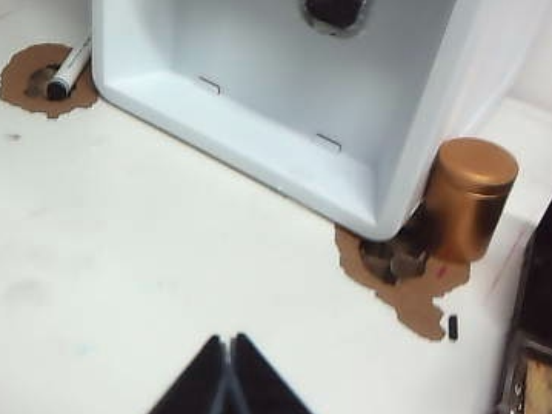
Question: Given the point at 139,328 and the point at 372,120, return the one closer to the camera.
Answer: The point at 139,328

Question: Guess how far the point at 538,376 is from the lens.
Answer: ~38.6 centimetres

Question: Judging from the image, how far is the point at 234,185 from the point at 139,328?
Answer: ~13.4 centimetres

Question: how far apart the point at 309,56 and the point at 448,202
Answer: ~12.6 centimetres

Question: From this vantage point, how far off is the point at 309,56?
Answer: ~45.0 centimetres

